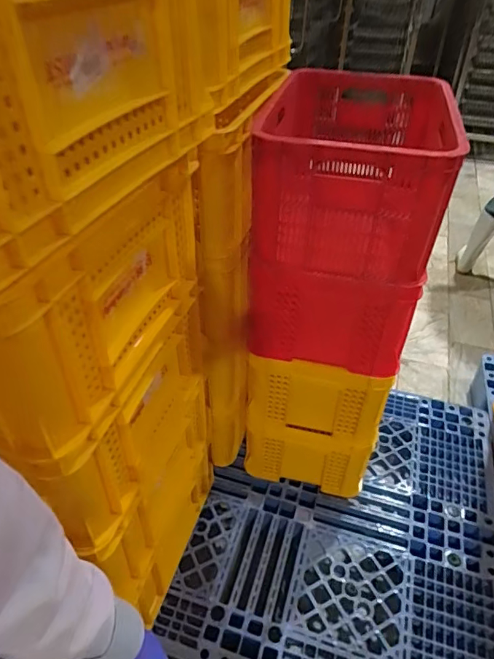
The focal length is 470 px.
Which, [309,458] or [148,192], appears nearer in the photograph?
[148,192]

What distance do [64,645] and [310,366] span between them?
752 millimetres

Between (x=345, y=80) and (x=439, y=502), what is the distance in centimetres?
115.1

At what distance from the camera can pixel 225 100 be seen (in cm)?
82.2

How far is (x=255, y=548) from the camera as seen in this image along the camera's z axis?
4.066 ft

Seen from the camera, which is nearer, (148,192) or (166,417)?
(148,192)

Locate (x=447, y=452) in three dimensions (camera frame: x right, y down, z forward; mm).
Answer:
(638, 390, 1488)

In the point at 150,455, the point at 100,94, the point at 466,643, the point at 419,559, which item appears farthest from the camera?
the point at 419,559

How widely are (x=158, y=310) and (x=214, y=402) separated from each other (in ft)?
1.75

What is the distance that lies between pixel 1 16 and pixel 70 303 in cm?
28.8

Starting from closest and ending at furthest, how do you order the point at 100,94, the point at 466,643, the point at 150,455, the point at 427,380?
the point at 100,94 → the point at 150,455 → the point at 466,643 → the point at 427,380

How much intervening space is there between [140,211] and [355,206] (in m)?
0.38

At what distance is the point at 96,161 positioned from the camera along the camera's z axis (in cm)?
50.3

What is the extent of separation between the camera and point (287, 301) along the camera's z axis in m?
1.03

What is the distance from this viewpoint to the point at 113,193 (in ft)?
1.79

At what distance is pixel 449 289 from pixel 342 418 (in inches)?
58.90

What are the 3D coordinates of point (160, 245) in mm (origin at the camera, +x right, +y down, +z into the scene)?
(-139, -135, 751)

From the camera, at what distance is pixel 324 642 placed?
1086mm

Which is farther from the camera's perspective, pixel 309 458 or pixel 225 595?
pixel 309 458

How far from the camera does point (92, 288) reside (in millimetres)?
570

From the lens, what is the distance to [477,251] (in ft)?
7.71

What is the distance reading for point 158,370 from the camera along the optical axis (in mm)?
842

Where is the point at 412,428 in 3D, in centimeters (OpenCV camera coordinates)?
(54.5, 32.5, 154.2)
